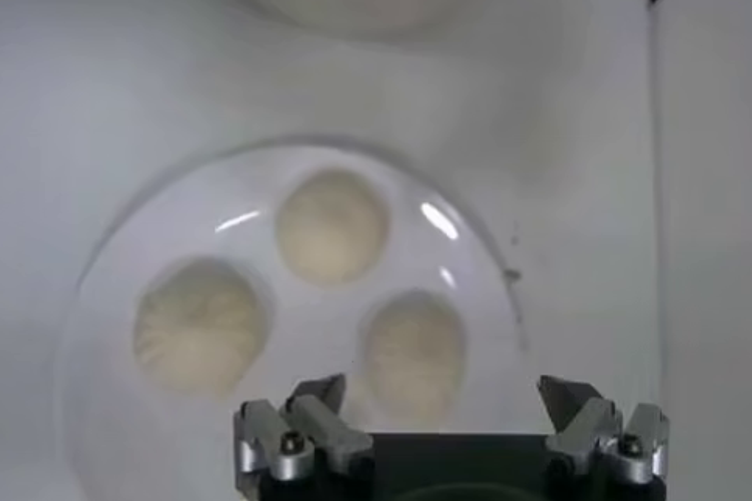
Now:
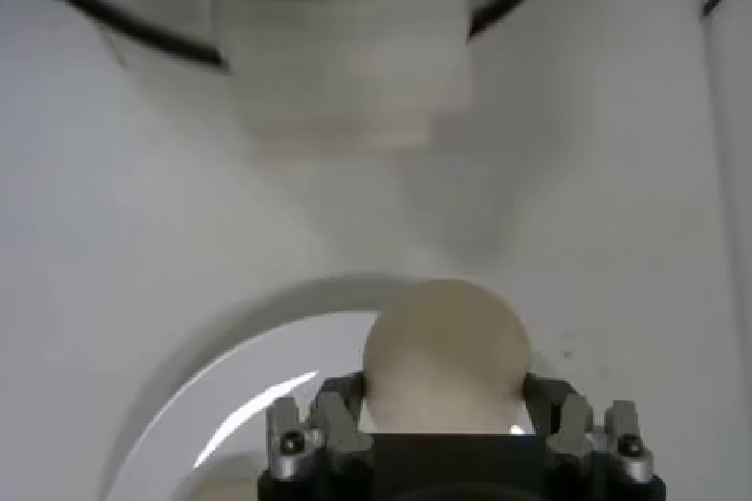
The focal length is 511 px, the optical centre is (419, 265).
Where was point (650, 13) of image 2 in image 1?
out of view
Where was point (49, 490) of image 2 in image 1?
[53, 227]
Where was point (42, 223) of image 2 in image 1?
out of view
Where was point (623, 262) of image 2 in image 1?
[646, 111]
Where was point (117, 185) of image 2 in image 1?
out of view
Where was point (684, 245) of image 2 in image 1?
[706, 106]
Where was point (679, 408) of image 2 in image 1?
[686, 261]
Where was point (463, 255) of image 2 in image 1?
[491, 75]
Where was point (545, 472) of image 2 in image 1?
on the gripper
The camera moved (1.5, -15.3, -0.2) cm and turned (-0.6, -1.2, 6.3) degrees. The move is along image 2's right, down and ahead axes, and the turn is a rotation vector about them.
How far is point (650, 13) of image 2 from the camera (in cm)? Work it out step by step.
In image 1: out of view, so can't triangulate
Estimated depth ≈ 45.6 cm
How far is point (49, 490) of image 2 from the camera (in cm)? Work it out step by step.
In image 1: (53, 227)
Lens distortion: small
Corrected for the turn = (53, 227) rotated by (0.6, 1.2, -6.3) degrees = (67, 261)
Shift in y = 261 - 490 = -229 px
Pixels from centre = 261 - 265 = -4 px
Depth = (focal length * move down - pixels from centre * move ahead) / shift = (511 * (-15.3) - (-4) * (-0.2)) / (-229) = (-7818.3 - 0.8) / (-229) = -7819.1 / (-229) = 34.1 cm
